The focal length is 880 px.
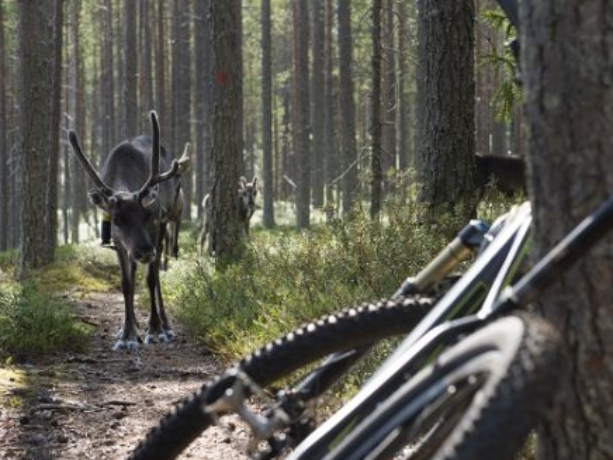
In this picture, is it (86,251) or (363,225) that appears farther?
(86,251)

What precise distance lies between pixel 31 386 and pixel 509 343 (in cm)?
565

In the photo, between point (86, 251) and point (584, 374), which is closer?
point (584, 374)

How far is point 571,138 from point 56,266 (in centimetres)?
1502

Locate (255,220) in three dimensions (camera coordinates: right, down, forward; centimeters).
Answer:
(-237, -46, 4076)

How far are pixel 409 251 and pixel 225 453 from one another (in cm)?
297

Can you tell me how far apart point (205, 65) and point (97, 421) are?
2878cm

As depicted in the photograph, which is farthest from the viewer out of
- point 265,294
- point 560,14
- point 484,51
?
point 484,51

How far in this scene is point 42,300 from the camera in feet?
31.5

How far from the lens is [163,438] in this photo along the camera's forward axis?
3.08m

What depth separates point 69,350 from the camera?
8925mm

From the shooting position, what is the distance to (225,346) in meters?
8.47

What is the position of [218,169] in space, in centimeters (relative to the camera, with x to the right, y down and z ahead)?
(-140, -96, 1402)

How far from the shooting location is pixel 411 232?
320 inches

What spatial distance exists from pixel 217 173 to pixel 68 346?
5.54 metres

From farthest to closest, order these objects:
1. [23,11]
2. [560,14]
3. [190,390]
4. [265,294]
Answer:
[23,11], [265,294], [190,390], [560,14]

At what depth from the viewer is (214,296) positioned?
33.4 feet

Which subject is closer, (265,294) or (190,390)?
(190,390)

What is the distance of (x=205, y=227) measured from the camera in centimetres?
1724

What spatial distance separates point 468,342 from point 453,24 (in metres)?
7.28

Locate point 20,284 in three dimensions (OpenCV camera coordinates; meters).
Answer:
(-3.97, 0.76, 12.37)

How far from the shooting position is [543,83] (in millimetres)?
2718

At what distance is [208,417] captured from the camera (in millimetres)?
3006
